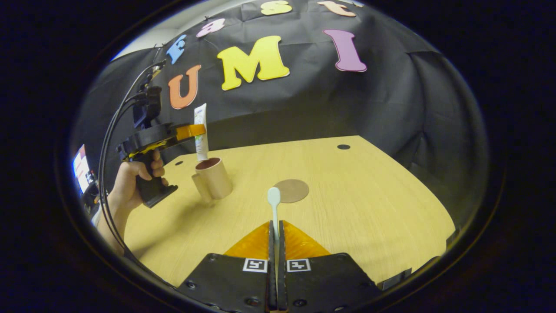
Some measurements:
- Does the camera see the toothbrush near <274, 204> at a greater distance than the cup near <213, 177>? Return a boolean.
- False
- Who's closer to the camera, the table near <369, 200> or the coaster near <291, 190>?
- Closer: the table
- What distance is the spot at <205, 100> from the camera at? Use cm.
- That's 63.7 cm.
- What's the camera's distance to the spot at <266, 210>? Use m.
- Around 0.268 m.
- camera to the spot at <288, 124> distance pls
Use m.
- Around 0.643 m.
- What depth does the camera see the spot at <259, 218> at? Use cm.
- Estimated at 24.9 cm.
